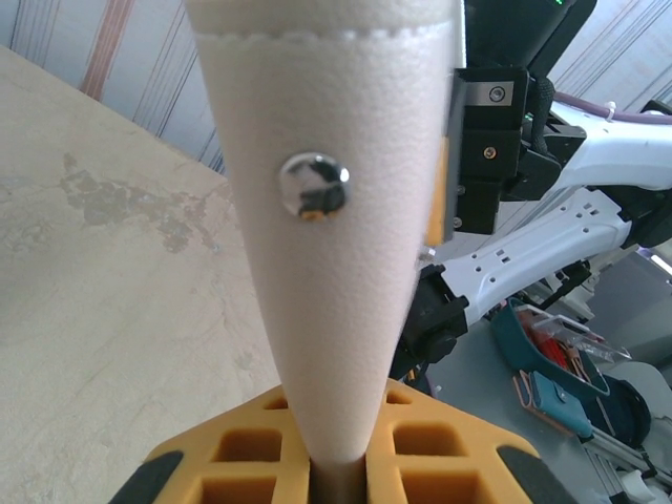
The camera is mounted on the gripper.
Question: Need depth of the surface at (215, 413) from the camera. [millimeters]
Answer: 353

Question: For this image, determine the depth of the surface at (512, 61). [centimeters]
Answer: 21.2

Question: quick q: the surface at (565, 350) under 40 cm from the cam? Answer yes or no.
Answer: No.

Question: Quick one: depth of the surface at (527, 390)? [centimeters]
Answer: 68.7

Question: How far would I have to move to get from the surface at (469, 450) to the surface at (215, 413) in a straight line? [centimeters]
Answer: 33.5

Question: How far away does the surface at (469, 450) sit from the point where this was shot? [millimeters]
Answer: 62

